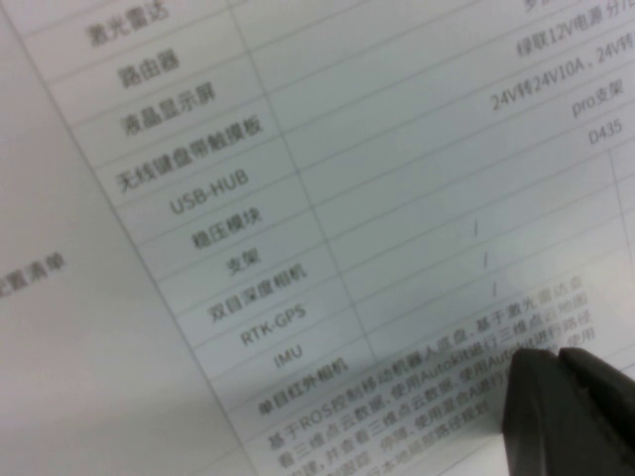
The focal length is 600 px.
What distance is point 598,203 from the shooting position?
126 mm

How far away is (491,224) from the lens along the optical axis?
0.120 metres

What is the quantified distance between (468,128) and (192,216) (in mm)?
56

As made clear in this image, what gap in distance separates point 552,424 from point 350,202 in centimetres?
5.1

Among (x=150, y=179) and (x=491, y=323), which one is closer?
(x=150, y=179)

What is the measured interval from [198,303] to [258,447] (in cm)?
3.3

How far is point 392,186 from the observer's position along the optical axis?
114 mm

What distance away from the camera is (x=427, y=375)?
0.124 meters

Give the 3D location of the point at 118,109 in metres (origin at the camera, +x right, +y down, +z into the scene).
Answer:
(-0.030, -0.021, 0.092)

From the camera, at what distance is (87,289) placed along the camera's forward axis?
0.095 meters

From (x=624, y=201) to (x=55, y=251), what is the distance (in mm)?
110

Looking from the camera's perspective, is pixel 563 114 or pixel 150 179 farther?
pixel 563 114

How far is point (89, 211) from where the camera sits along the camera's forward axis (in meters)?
0.093

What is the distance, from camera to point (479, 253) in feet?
0.396

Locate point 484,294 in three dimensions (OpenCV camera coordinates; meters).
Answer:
(0.035, 0.010, 0.123)

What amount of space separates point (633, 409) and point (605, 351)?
0.049m

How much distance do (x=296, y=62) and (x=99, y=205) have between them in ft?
0.126

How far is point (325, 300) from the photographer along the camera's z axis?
11.5 centimetres

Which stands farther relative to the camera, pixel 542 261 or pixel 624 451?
pixel 542 261

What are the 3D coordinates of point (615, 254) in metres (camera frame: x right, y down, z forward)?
(0.063, 0.002, 0.127)

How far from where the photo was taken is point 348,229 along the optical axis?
4.46 inches
